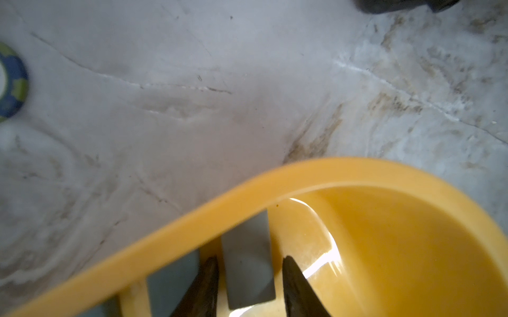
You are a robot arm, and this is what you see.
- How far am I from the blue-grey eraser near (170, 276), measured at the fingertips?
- ~4.0 cm.
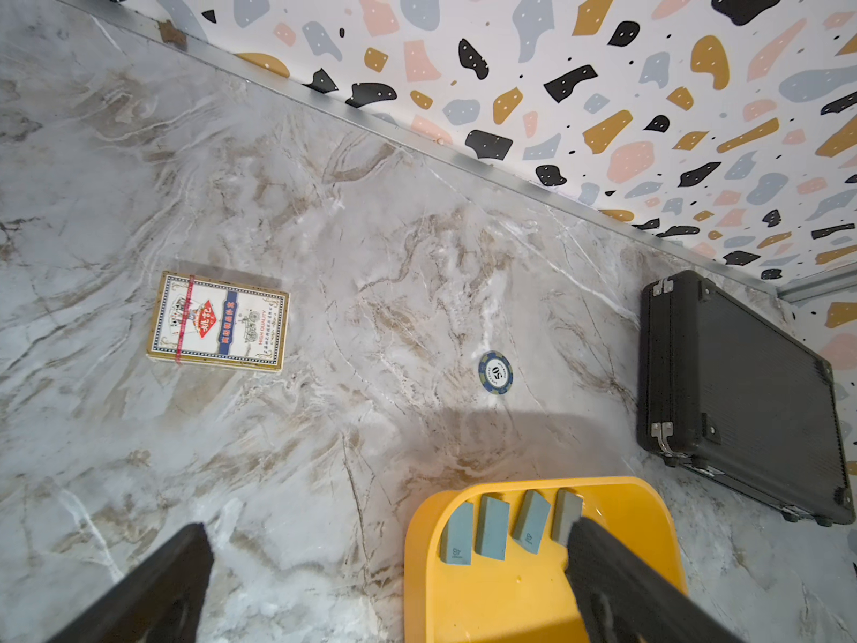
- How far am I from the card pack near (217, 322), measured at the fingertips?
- ~21.4 cm.
